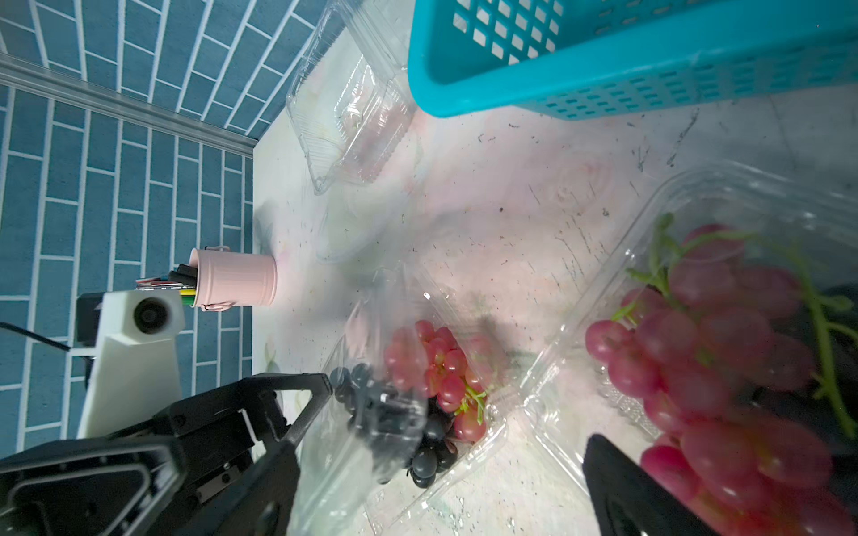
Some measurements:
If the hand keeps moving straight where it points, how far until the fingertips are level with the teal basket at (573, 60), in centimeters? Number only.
5.9
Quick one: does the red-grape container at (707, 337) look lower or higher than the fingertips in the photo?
higher
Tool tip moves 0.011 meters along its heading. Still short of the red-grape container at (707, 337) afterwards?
yep
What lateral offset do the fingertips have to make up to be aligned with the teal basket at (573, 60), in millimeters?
right: 47
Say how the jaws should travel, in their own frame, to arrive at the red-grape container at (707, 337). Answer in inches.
right: 3.8, up: 0.9 and forward: 0.9
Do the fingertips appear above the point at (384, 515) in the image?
yep
